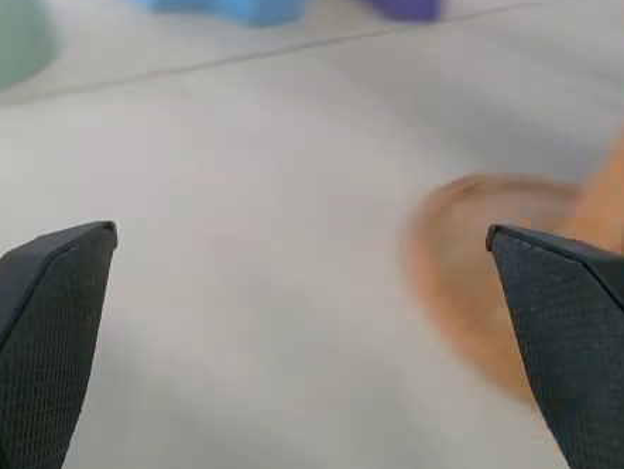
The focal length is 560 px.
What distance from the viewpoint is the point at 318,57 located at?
353 mm

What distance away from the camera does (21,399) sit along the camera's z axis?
6.3cm

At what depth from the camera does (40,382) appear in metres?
0.07

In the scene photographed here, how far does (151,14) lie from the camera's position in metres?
0.36

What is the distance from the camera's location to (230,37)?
13.92 inches

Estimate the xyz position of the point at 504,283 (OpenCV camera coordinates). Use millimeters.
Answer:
(33, 8, 101)

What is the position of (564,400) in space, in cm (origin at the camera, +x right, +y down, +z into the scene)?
(3.6, 2.4, 8.5)

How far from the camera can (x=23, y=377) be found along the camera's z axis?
63mm

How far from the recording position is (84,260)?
0.08 metres

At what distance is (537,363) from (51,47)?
291 mm

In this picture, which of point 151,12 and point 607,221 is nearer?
point 607,221

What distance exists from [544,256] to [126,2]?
367 mm

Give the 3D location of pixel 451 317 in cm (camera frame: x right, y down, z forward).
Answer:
(4.6, 2.7, 19.3)

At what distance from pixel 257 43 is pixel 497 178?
18.1cm

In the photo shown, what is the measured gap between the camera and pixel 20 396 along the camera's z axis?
0.204ft

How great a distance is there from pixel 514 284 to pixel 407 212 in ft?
0.49

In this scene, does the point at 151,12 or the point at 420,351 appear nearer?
the point at 420,351

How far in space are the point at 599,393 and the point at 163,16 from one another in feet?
1.18

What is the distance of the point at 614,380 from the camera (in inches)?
2.90

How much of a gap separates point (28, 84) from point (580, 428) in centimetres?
27.7
